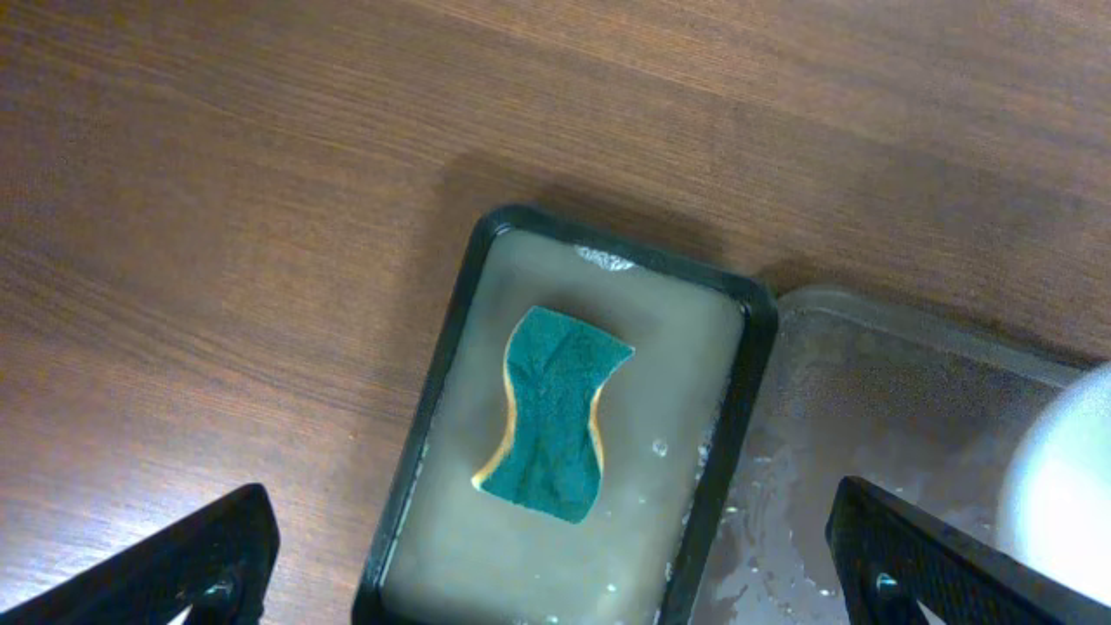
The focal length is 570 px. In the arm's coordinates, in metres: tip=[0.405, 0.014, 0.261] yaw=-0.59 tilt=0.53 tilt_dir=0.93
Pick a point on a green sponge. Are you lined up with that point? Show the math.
Green sponge: at (542, 471)
Going straight down, the gripper lands at: (542, 400)
Offset right in the picture: about 0.000 m
Offset up in the picture: about -0.041 m
Picture right, in the arm's axes = (cos(yaw), sin(yaw)) = (cos(-0.59), sin(-0.59)) = (0.831, -0.556)
Picture up, in the arm's axes = (-sin(yaw), cos(yaw)) = (0.556, 0.831)
Move = offset right * picture right + offset up * picture up = 0.000 * (0.831, -0.556) + (-0.041) * (0.556, 0.831) = (-0.023, -0.034) m
New position = tip + move = (0.405, 0.014) + (-0.023, -0.034) = (0.382, -0.020) m
Length of the move = sqrt((-0.023)^2 + (-0.034)^2) = 0.041 m
Lined up (within 0.02 m)? 0.041 >= 0.02, so no
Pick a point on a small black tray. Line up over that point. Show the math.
Small black tray: at (514, 217)
Going straight down, the gripper lands at: (542, 400)
Offset right in the picture: about -0.019 m
Offset up in the picture: about 0.114 m
Picture right, in the arm's axes = (cos(yaw), sin(yaw)) = (cos(-0.59), sin(-0.59)) = (0.831, -0.556)
Picture up, in the arm's axes = (-sin(yaw), cos(yaw)) = (0.556, 0.831)
Move = offset right * picture right + offset up * picture up = -0.019 * (0.831, -0.556) + 0.114 * (0.556, 0.831) = (0.048, 0.105) m
New position = tip + move = (0.405, 0.014) + (0.048, 0.105) = (0.453, 0.119) m
Length of the move = sqrt(0.048^2 + 0.105^2) = 0.115 m
Lined up before the move (within 0.02 m)? 0.115 >= 0.02, so no
